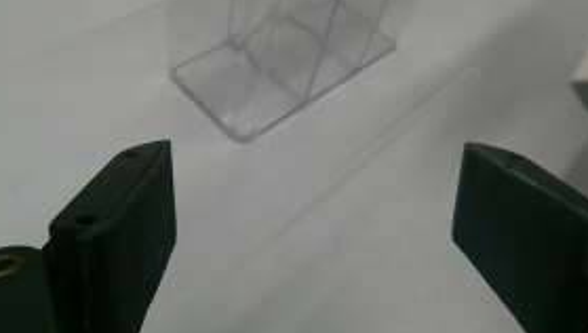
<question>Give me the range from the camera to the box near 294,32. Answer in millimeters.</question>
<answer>It's 174 mm away.</answer>
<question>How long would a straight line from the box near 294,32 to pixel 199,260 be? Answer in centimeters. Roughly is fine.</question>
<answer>I'd say 9 cm.</answer>
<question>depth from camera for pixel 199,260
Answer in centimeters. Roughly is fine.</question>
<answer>I'd estimate 18 cm.</answer>
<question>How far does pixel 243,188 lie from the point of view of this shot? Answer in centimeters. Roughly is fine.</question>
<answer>Estimated at 20 cm.</answer>
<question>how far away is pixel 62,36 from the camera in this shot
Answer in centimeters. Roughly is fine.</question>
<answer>I'd say 23 cm.</answer>
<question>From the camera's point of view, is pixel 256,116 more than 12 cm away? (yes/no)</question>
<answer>Yes</answer>
